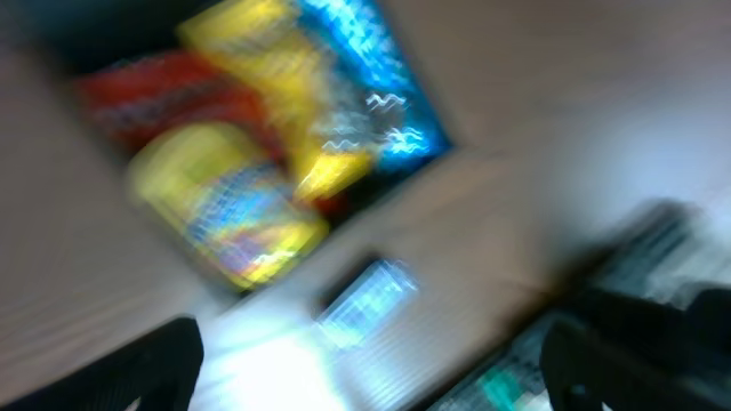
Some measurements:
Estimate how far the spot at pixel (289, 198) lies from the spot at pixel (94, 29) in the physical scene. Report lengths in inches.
Approximately 6.6 inches.
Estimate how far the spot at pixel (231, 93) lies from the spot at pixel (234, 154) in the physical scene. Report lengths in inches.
Approximately 2.6 inches.
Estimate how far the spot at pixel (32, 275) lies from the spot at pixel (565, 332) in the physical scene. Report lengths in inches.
Approximately 12.7 inches.
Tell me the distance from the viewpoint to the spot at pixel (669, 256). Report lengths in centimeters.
Approximately 42.1 centimeters.
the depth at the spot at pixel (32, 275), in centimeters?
Approximately 25.1 centimeters.
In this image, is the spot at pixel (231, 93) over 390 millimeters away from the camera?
Nope.
